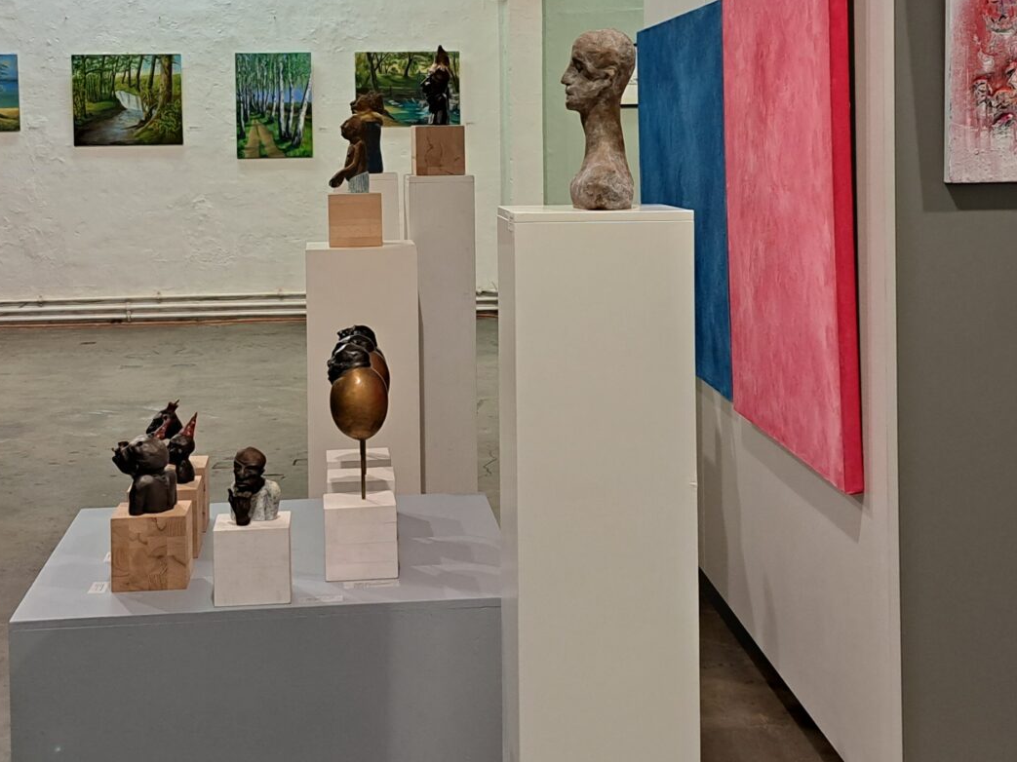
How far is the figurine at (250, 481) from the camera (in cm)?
343.9
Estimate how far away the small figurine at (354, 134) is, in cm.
500.0
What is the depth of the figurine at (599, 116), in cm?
298.8
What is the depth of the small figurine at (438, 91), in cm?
541.3
